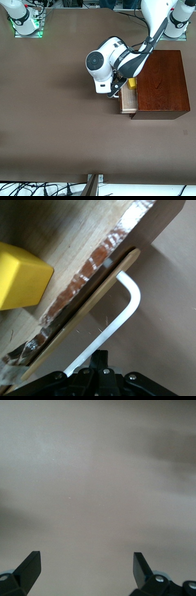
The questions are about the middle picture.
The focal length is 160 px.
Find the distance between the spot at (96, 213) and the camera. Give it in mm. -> 139
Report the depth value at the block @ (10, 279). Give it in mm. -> 125
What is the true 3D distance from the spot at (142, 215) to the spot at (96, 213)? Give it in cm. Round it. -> 7
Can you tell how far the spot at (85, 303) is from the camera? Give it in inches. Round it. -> 5
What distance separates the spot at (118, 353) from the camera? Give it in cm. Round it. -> 29
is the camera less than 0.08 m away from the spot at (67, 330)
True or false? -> False
